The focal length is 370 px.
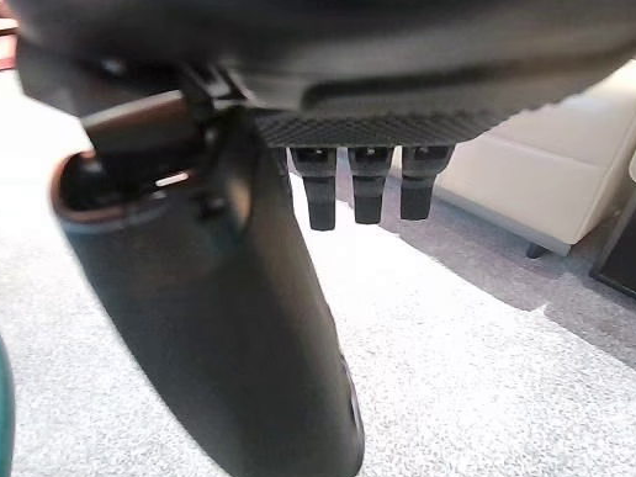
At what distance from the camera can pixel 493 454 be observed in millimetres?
453

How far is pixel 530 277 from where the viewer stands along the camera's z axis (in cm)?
70.3

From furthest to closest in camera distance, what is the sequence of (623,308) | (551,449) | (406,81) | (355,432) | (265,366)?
(623,308) → (551,449) → (355,432) → (265,366) → (406,81)

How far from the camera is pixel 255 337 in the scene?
0.07m

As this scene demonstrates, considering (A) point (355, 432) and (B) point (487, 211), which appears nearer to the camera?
(A) point (355, 432)

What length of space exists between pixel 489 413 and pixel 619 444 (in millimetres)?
153

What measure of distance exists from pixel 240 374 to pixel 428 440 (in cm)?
48.7

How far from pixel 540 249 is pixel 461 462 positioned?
0.47 metres

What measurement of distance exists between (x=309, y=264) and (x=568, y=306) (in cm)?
72.2

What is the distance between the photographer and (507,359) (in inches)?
22.12

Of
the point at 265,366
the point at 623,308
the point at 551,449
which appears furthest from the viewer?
the point at 623,308

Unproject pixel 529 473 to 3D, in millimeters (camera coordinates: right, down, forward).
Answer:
(253, 281, 431)

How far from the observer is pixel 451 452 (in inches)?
18.02

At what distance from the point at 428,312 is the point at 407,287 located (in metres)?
0.07

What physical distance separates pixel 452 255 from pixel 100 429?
673 mm

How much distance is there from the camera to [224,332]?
0.07 metres

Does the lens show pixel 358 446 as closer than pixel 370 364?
Yes

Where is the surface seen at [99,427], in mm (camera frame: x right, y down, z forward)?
(-303, 262, 530)

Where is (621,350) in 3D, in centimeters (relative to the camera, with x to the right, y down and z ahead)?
(47.1, 17.4, 55.7)

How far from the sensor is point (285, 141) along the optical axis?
8.1 cm

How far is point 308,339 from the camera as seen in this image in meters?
0.08

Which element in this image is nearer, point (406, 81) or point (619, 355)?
point (406, 81)

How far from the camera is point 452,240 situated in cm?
81.6
